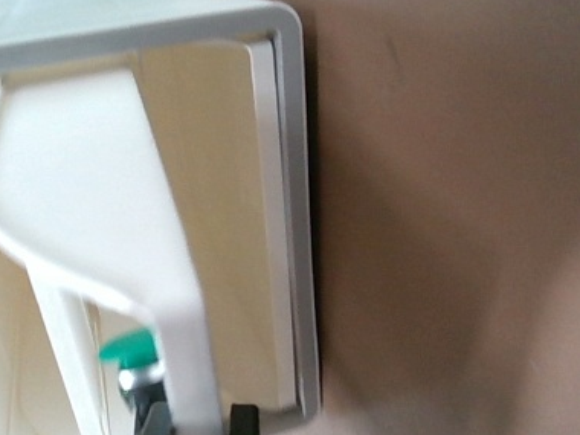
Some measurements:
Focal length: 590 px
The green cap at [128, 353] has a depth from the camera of 26.7 centimetres.
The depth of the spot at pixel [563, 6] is 15.1 centimetres.
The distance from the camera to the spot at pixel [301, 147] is 32.4 centimetres.
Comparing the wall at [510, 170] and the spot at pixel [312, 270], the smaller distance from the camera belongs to the wall at [510, 170].
